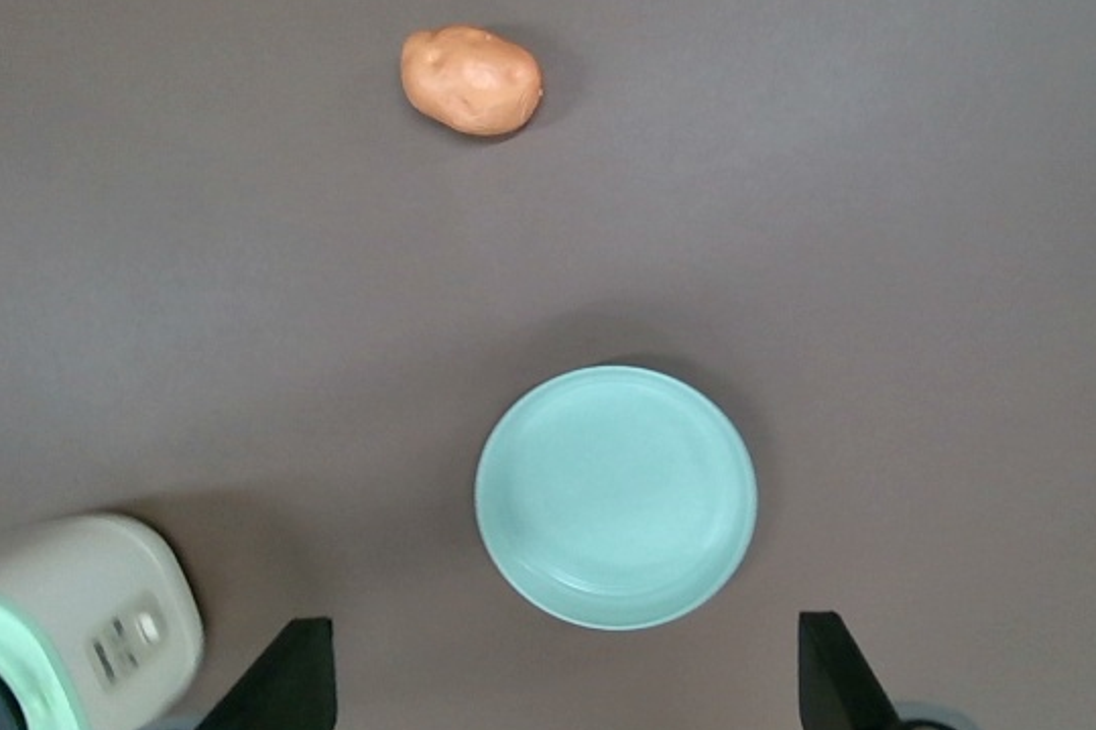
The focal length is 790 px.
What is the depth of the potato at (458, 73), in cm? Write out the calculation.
Physical size ≈ 9.1 cm
Endpoints: (403, 46), (534, 111)
Size in the image = √((534 - 403)² + (111 - 46)²) = 146 px
Depth = focal length × physical size / size in the image = 790 × 9.1 / 146 = 49.2 cm
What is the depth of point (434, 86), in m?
0.493
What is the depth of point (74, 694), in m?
0.464
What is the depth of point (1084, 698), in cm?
59.8
